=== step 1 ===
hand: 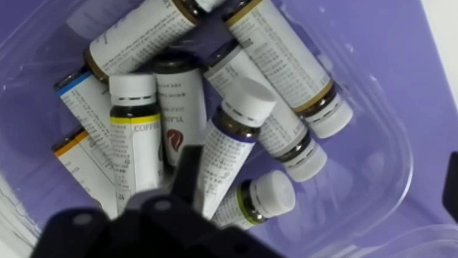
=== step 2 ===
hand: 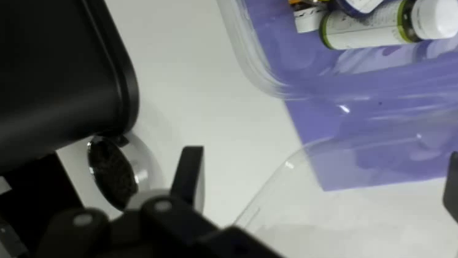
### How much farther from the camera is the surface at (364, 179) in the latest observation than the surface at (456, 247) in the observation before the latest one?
2.4 inches.

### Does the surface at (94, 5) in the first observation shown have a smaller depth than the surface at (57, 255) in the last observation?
No.

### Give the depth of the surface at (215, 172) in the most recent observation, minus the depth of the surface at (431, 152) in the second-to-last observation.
8.2 inches.

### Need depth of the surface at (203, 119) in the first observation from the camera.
8.9 inches.

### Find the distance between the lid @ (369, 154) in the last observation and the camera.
12.5 inches.

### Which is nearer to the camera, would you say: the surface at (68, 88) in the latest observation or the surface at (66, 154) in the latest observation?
The surface at (68, 88) in the latest observation.

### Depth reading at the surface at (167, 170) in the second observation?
19.9 inches.

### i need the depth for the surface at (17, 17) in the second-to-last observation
9.8 inches.

